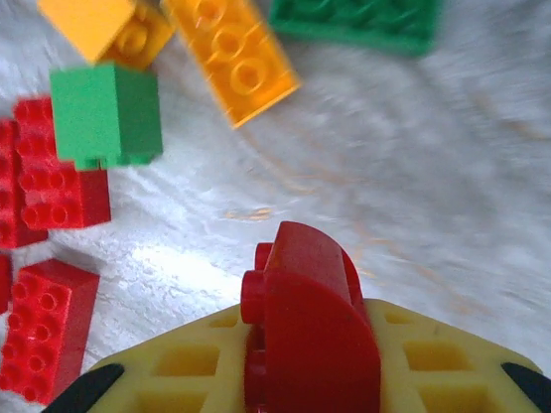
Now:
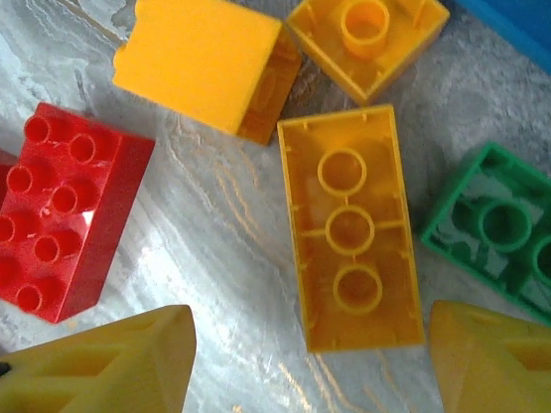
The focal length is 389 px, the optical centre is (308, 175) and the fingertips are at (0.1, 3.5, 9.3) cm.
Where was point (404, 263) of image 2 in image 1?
[266, 48]
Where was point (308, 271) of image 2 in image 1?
[214, 78]
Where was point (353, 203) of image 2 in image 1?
[225, 27]
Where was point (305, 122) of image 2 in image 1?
out of view
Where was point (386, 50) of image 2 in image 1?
out of view
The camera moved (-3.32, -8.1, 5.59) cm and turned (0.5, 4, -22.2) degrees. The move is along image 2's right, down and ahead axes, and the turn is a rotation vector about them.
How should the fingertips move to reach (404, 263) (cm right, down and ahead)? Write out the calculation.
In image 1: (266, 48)
Lens distortion: small
Without the rotation = (266, 48) rotated by (-0.5, -4, 22.2) degrees = (290, 39)
Parallax in y = 39 - 263 = -224 px
Pixels from centre = 39 - 175 = -136 px
Depth = (focal length * move down - pixels from centre * move ahead) / parallax = (389 * (-8.1) - (-136) * 5.59) / (-224) = (-3150.9 - (-760.24)) / (-224) = -2390.66 / (-224) = 10.7 cm
Right of the camera = (x - centre x) * depth / focal length = (404 - 308) * 10.7 / 389 = 2.6 cm
Down from the camera = (y - centre y) * depth / focal length = (263 - 175) * 10.7 / 389 = 2.4 cm
Offset = (right, down, depth) - fingertips = (2.6, 2.4, 10.7) - (0.1, 3.5, 9.3) = (2.5, -1.1, 1.4) cm
Between the fingers? no
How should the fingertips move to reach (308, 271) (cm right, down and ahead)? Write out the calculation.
In image 1: (214, 78)
Lens distortion: small
Without the rotation = (214, 78) rotated by (-0.5, -4, 22.2) degrees = (230, 46)
Parallax in y = 46 - 271 = -225 px
Pixels from centre = 46 - 175 = -129 px
Depth = (focal length * move down - pixels from centre * move ahead) / parallax = (389 * (-8.1) - (-129) * 5.59) / (-225) = (-3150.9 - (-721.11)) / (-225) = -2429.79 / (-225) = 10.8 cm
Right of the camera = (x - centre x) * depth / focal length = (308 - 308) * 10.8 / 389 = 0.0 cm
Down from the camera = (y - centre y) * depth / focal length = (271 - 175) * 10.8 / 389 = 2.7 cm
Offset = (right, down, depth) - fingertips = (0.0, 2.7, 10.8) - (0.1, 3.5, 9.3) = (-0.1, -0.8, 1.5) cm
Between the fingers? no
